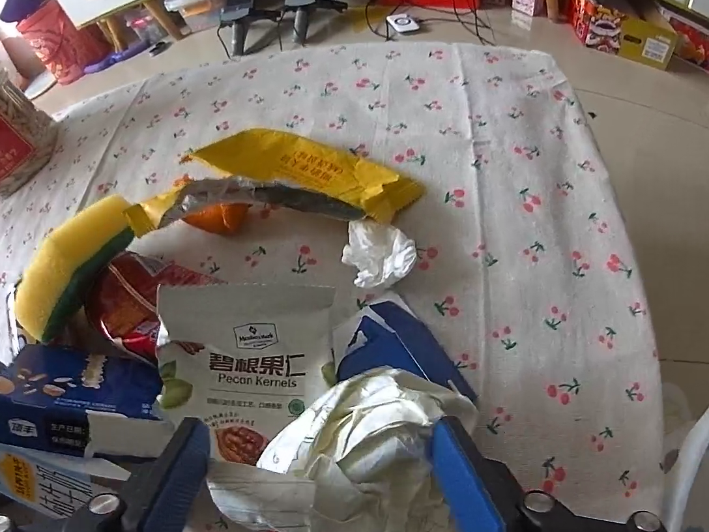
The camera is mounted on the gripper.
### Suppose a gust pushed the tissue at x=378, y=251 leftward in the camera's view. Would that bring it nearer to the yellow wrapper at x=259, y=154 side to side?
Yes.

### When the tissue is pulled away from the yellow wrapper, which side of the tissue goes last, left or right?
Left.

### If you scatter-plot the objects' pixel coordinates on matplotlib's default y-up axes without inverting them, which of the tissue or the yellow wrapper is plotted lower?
The yellow wrapper.

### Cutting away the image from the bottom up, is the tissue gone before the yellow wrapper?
Yes.

